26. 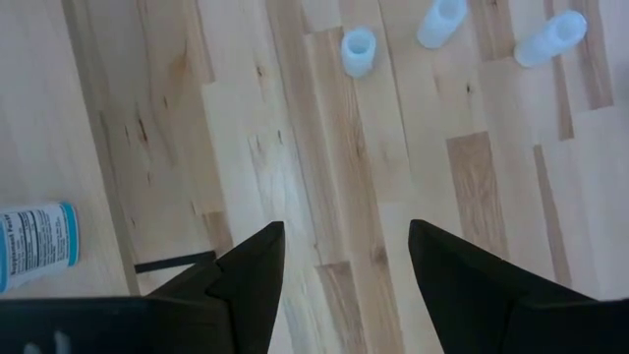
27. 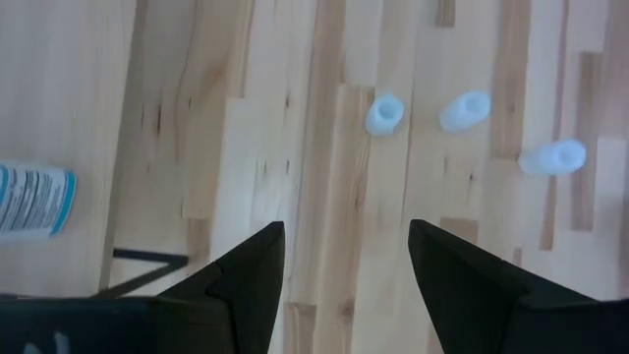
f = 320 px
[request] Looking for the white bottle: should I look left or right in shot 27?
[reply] Right.
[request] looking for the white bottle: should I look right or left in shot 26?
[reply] Right.
